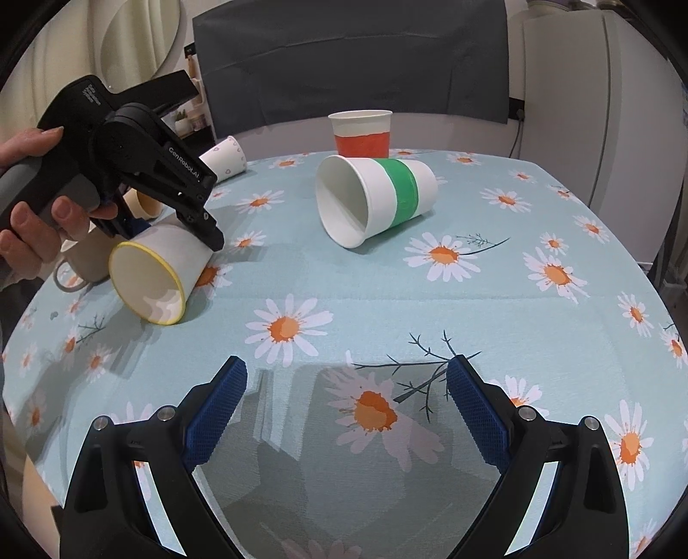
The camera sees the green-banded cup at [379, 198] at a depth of 17 cm.
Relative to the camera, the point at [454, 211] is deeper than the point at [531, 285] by 8 cm.
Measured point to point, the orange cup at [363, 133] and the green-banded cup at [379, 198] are 12 cm apart.
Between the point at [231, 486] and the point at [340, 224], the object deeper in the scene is the point at [340, 224].
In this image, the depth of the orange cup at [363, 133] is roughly 24 cm.
